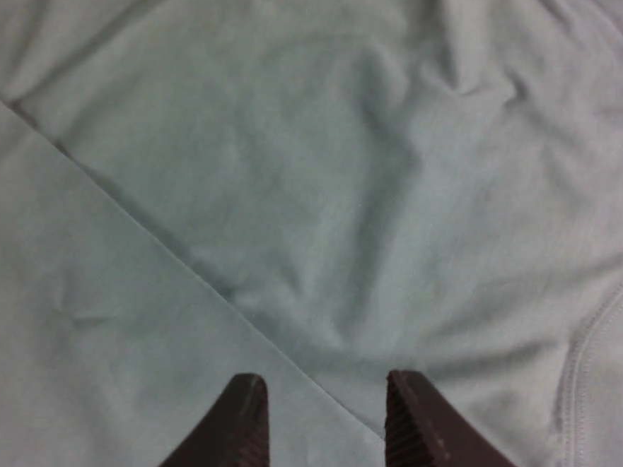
In this picture, how far from the camera is the point at (x=316, y=325)?
[A] 995 mm
[B] 505 mm
[C] 1959 mm
[D] 256 mm
[D] 256 mm
600 mm — is the point at (x=604, y=96) closer than that to the camera?
[A] No
[B] Yes
[B] Yes
Is the point at (x=129, y=158) more distant from the camera than 630 mm?
[A] No
[B] Yes
[A] No
how far away is the point at (x=493, y=210) from the camera in this shot
[A] 387 mm
[B] 266 mm
[B] 266 mm
